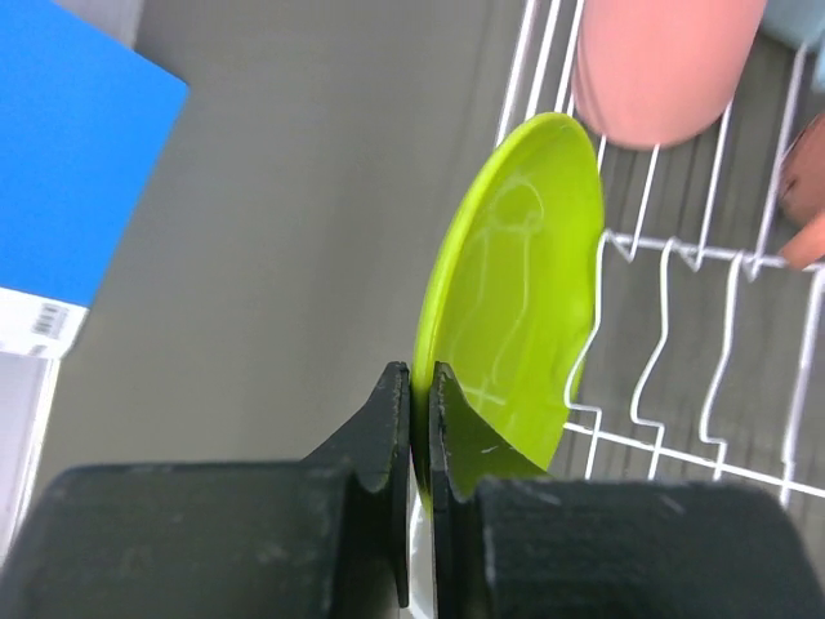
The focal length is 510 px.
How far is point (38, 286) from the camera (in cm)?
38.6
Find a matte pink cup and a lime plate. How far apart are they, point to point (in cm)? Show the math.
Matte pink cup: pixel (658, 65), depth ≈ 21.7 cm
Lime plate: pixel (516, 284), depth ≈ 20.1 cm
Offset across the image ≈ 11.6 cm
Depth offset = 21.7 - 20.1 = 1.6 cm
Total distance = √(offset across the image² + depth offset²) = √(11.6² + 1.6²) = 11.7 cm
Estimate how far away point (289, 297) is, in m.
0.362
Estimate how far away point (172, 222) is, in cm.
40.1
